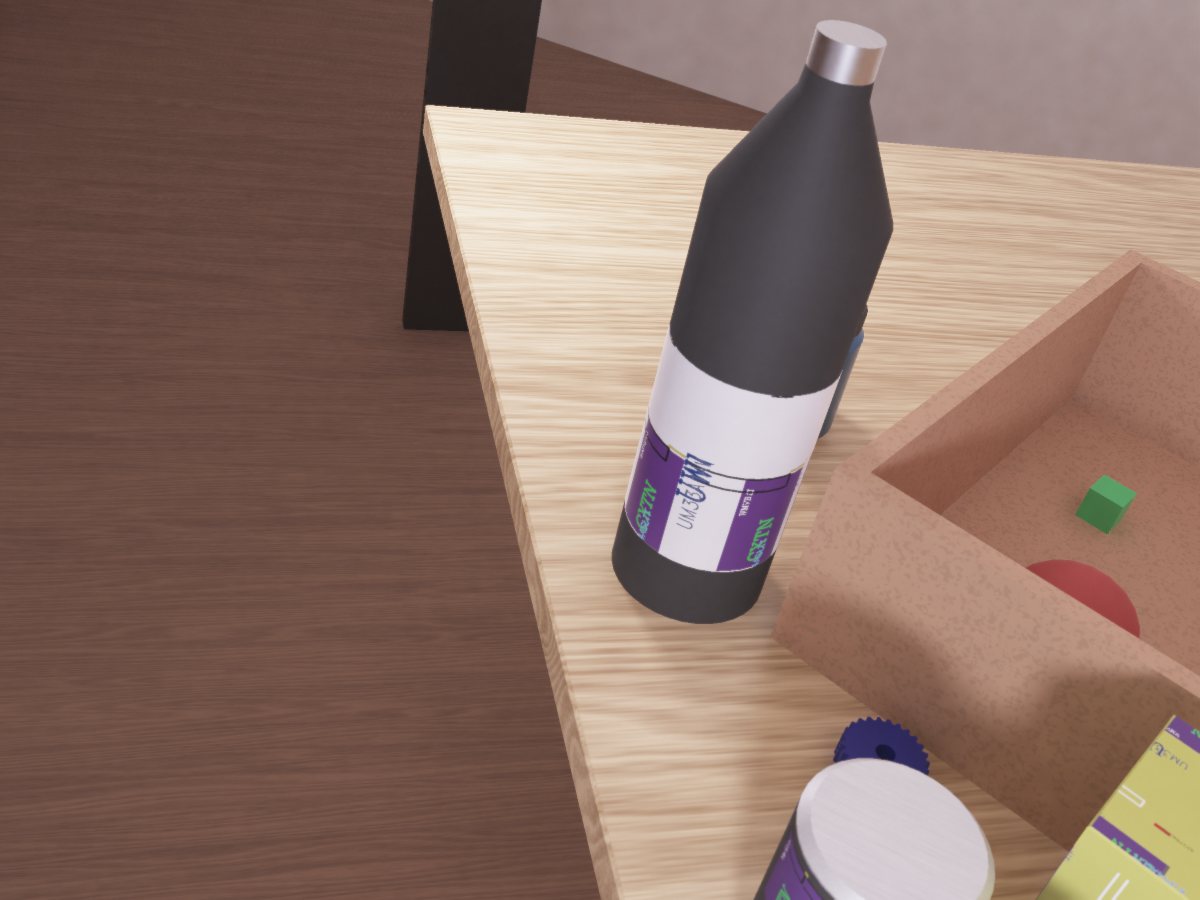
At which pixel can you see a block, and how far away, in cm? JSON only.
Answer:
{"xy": [1105, 504], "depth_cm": 78.8}

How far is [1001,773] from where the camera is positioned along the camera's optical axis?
60.3cm

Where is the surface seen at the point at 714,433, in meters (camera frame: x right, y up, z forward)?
(0.055, 0.008, 0.593)

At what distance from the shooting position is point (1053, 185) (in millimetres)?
1249

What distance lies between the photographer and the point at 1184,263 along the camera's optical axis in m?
1.157

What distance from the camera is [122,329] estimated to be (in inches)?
92.89

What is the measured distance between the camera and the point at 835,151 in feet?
1.708

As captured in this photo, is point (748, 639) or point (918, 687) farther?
point (748, 639)

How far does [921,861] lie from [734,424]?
222 mm

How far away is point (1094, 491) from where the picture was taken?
0.790m

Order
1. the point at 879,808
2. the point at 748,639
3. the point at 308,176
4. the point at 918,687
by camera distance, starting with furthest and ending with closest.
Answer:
the point at 308,176
the point at 748,639
the point at 918,687
the point at 879,808

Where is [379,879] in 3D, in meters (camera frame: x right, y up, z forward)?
(-0.279, -0.544, 1.561)

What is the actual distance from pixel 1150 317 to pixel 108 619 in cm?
149.5

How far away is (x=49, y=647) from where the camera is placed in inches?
68.86

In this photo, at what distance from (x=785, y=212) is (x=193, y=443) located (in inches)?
70.81

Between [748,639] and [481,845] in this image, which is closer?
[748,639]

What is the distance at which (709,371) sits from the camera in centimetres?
57.7

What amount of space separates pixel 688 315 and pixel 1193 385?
46.7 centimetres
